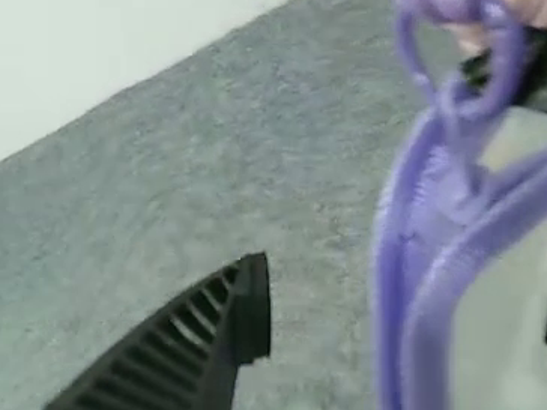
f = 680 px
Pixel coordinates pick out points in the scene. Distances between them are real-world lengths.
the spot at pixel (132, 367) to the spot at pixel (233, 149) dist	29 centimetres.
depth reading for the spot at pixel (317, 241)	35 centimetres.
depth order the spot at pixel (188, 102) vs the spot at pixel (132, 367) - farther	The spot at pixel (188, 102).
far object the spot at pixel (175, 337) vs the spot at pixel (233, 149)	The spot at pixel (233, 149).
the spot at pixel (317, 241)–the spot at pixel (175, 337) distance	25 centimetres.
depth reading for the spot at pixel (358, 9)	40 centimetres.
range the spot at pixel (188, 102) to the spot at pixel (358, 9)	12 centimetres.
